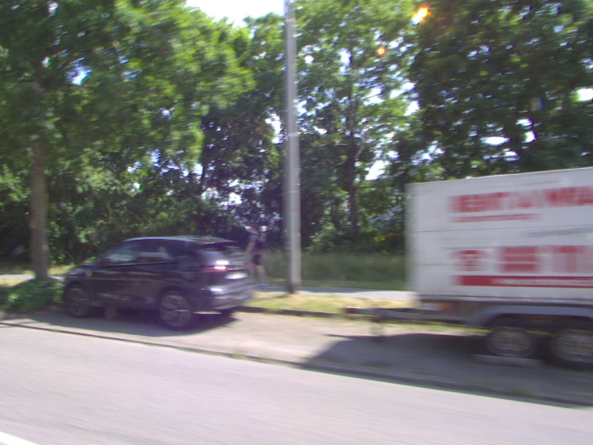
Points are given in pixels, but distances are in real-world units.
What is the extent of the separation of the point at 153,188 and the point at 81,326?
24.4m

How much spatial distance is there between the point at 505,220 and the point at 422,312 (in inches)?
61.5

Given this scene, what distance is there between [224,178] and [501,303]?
29124mm

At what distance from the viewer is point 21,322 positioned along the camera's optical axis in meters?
8.90

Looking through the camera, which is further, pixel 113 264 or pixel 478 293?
pixel 113 264

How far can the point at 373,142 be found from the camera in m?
27.2

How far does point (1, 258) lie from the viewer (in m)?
28.3

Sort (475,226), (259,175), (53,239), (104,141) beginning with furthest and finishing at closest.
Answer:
(259,175) > (53,239) > (104,141) > (475,226)

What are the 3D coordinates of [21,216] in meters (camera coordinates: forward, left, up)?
(22.52, 13.92, 0.33)

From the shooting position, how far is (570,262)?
241 inches

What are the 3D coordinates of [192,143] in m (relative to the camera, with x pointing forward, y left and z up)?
(13.67, 3.07, 2.24)

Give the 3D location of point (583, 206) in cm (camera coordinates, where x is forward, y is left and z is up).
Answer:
(610, -334, 17)

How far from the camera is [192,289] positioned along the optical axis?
26.6 feet

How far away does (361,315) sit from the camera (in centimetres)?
788

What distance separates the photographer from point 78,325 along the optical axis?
8793 millimetres

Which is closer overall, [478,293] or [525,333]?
[525,333]

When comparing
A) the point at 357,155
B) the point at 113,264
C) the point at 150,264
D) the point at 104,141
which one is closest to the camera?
the point at 150,264

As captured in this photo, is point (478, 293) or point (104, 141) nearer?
point (478, 293)

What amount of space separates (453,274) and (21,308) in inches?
359

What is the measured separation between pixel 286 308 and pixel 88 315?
4.13 m

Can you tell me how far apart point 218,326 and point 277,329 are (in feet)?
3.70

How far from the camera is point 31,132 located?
35.5 ft

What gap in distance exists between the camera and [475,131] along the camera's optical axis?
16164 mm
